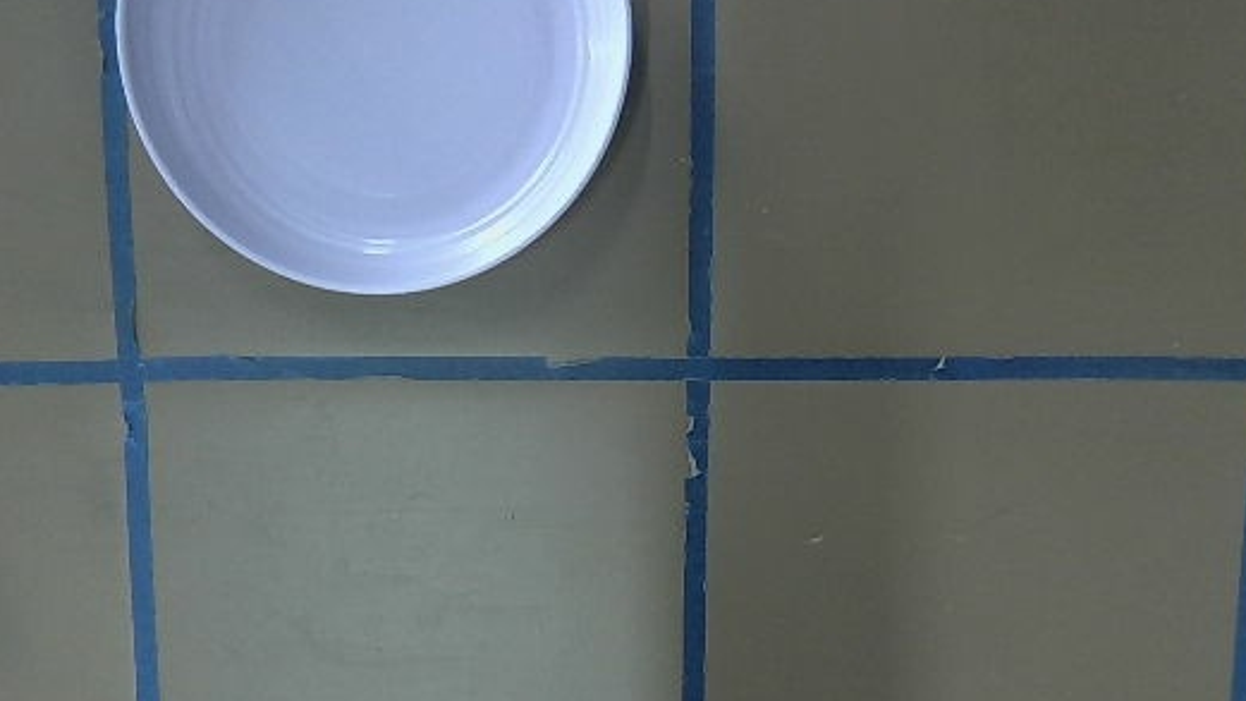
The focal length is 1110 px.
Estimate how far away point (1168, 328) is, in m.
0.465
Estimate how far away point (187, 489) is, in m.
0.481
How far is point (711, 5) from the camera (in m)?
0.451
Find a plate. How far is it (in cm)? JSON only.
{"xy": [379, 58], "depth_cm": 45.2}
